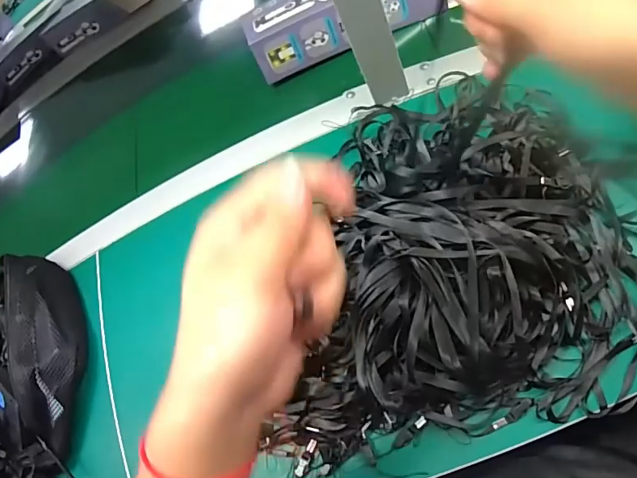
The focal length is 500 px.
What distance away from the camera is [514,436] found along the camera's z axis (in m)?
0.343

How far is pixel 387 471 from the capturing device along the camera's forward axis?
1.210 ft

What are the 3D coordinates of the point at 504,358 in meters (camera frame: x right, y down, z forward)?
(0.138, 0.091, 0.348)

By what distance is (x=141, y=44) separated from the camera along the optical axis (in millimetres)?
757

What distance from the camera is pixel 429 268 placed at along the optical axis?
1.199 ft

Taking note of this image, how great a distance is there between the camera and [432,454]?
1.191ft

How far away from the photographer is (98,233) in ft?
1.906

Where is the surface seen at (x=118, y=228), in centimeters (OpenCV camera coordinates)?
(-24.2, -1.5, 56.2)

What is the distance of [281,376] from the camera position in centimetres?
23.9

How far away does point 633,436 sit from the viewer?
42.0 centimetres

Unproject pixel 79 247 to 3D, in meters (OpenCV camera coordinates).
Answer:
(-0.312, 0.007, 0.586)

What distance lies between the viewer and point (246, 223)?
0.742 feet
